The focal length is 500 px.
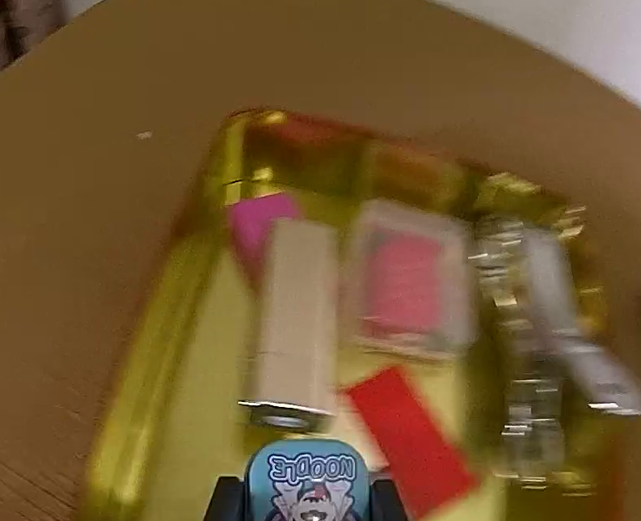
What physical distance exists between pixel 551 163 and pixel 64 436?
1.182 ft

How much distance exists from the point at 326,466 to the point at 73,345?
0.540 feet

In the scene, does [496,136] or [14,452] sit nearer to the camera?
[14,452]

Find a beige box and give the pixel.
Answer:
[297,326]

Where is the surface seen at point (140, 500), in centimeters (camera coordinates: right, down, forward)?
(-7.4, 9.6, 17.5)

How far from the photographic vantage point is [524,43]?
450 millimetres

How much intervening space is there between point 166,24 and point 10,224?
0.230m

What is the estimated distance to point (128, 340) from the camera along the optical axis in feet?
0.726

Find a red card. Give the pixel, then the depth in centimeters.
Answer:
(411, 447), 19.6 centimeters

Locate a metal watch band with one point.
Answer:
(532, 358)

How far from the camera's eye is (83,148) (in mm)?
290

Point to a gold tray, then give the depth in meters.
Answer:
(152, 447), 0.189 meters

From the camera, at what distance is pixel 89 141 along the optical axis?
0.294 metres

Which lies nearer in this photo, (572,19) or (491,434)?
(491,434)

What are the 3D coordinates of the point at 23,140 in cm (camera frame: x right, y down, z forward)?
(-20.2, -9.2, 29.2)

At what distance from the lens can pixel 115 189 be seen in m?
0.273

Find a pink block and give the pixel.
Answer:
(257, 221)

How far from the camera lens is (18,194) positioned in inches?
10.44

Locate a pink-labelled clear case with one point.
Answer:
(411, 290)

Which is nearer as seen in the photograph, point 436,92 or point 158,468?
point 158,468

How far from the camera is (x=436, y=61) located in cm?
39.6

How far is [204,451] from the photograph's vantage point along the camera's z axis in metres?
0.192

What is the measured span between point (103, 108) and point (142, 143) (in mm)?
54
